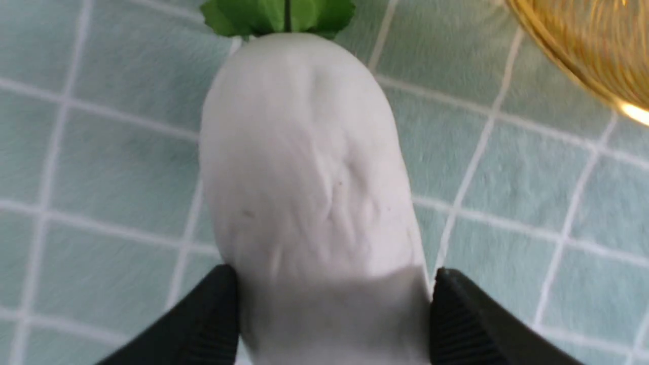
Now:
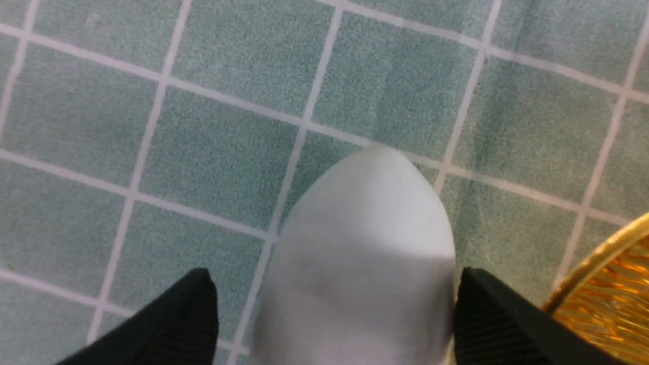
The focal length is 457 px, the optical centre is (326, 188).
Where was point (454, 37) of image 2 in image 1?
out of view
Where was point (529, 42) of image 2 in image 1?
out of view
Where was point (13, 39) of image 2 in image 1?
out of view
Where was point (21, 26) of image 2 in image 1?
out of view
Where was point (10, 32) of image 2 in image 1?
out of view
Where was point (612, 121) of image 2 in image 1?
out of view
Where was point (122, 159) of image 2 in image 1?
out of view
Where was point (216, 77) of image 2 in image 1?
out of view
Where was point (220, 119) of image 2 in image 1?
out of view
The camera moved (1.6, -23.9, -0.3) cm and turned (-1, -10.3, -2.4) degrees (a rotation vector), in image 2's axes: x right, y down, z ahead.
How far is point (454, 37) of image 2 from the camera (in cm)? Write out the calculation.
Match in image 1: out of view, so can't triangulate
Depth ~ 14.4 cm
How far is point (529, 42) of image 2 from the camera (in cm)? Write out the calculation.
Match in image 1: out of view, so can't triangulate
Depth ~ 14.3 cm
